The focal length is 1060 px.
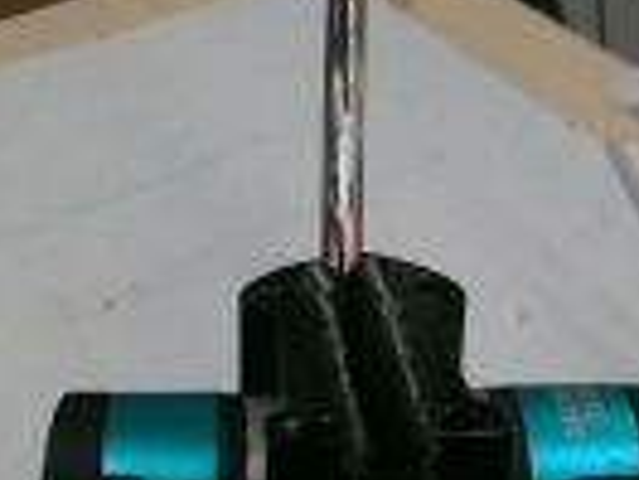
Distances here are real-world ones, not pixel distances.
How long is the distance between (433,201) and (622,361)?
10.2cm

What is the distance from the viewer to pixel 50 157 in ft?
1.460

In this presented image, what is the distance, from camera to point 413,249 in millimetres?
385

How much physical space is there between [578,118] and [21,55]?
0.925ft

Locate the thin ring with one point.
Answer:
(346,99)

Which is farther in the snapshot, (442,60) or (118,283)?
(442,60)

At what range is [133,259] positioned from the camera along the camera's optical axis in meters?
0.389

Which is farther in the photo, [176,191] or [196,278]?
[176,191]

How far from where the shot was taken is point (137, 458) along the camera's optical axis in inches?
3.41

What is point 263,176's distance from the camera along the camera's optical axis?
42.9 cm

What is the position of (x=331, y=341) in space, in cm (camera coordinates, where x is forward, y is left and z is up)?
(10.2, -0.1, -1.0)

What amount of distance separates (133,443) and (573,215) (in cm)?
32.9

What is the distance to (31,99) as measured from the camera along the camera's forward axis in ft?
1.590

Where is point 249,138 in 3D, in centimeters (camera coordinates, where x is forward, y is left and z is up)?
(45.1, 3.1, 4.3)

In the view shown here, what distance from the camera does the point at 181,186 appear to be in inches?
16.73

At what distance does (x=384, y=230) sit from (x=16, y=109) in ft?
0.624

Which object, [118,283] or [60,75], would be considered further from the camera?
[60,75]

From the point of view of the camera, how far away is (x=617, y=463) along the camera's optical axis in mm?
85
